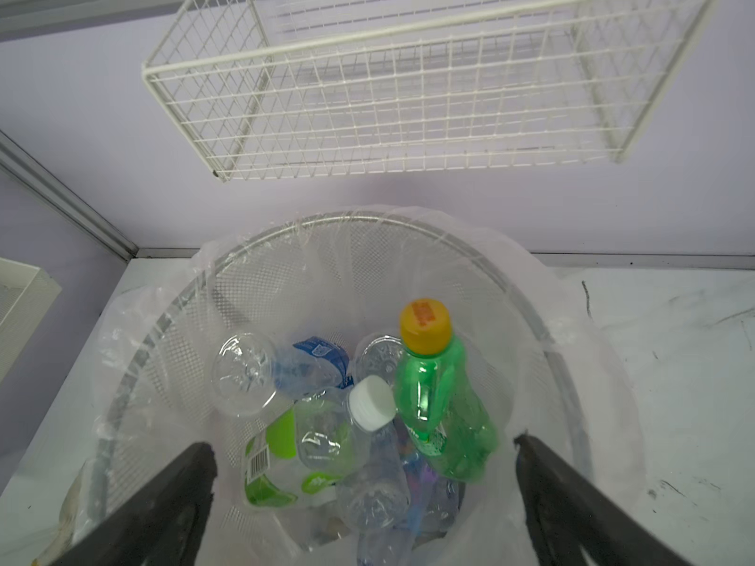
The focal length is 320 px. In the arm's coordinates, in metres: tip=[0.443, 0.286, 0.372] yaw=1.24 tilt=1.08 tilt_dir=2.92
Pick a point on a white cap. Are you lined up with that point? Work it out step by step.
White cap: pixel (371, 402)
Going straight down, the gripper lands at: (406, 486)
Error right in the picture ≈ -0.015 m
Error up in the picture ≈ 0.044 m
Picture right, in the arm's axes = (cos(yaw), sin(yaw)) = (cos(1.24), sin(1.24)) = (0.325, 0.946)
Picture up, in the arm's axes = (-sin(yaw), cos(yaw)) = (-0.946, 0.325)
Move = error right × picture right + error up × picture up = -0.015 × (0.325, 0.946) + 0.044 × (-0.946, 0.325) = (-0.046, 0.000) m
Goal = tip + move = (0.443, 0.286) + (-0.046, 0.000) = (0.397, 0.286) m
Distance to move = √((-0.046)² + 0.000²) = 0.046 m
Lined up (within 0.02 m)? 0.046 ≥ 0.02, so no
